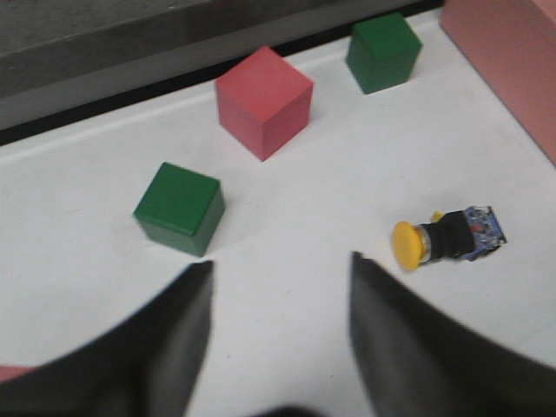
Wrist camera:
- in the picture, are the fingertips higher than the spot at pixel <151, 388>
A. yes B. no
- A.
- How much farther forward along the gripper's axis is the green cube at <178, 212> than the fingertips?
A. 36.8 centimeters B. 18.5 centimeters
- B.
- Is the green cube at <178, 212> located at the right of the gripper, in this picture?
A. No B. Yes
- A.
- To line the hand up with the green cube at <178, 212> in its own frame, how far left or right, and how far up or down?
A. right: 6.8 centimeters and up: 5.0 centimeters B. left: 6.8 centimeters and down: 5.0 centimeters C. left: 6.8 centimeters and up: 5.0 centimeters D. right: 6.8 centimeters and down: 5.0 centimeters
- B.
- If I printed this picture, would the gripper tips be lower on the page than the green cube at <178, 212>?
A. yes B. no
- A.
